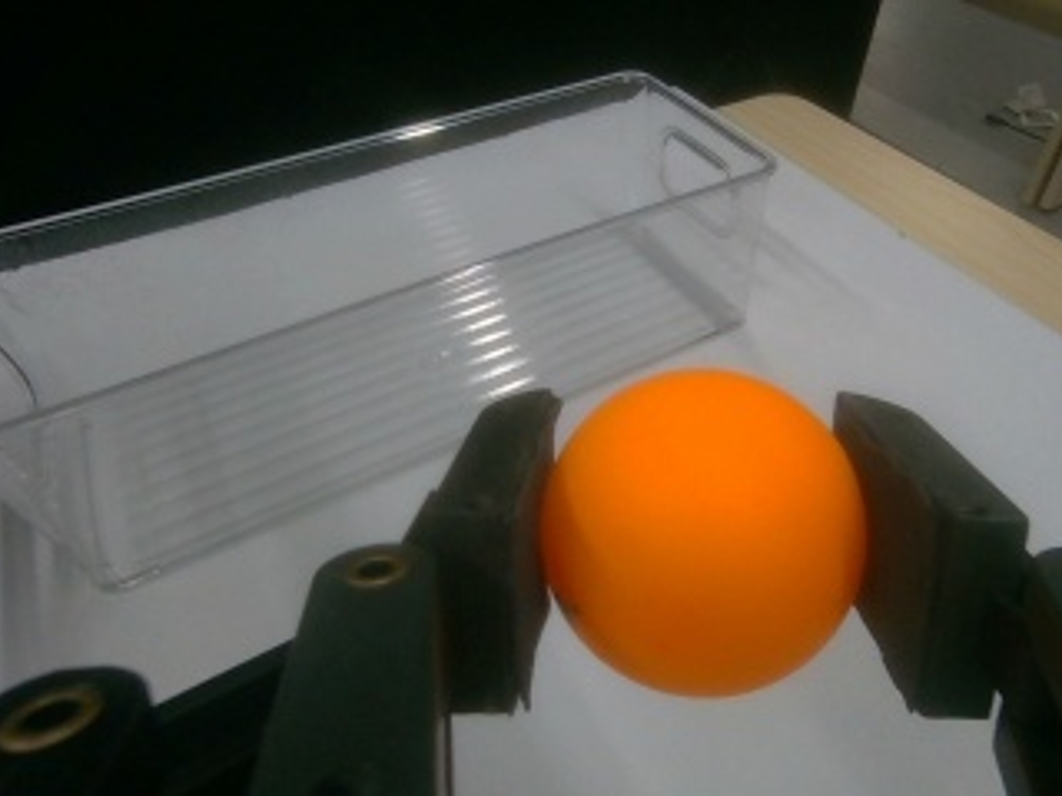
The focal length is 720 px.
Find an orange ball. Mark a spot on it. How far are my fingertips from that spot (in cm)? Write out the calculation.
Where the fingertips would meet: at (683, 439), depth ≈ 11.2 cm
Orange ball: at (701, 522), depth ≈ 7.2 cm
Forward = object depth - fingertip depth = 7.2 - 11.2 = -4.0 cm
Right of the fingertips ≈ -0.1 cm
Down from the fingertips ≈ 0.6 cm
Straight-line distance = √(forward² + right² + down²) = √((-4.0)² + (-0.1)² + 0.6²) = 4.0 cm
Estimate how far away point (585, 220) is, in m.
0.35
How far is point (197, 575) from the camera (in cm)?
22.5
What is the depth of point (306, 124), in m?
1.03
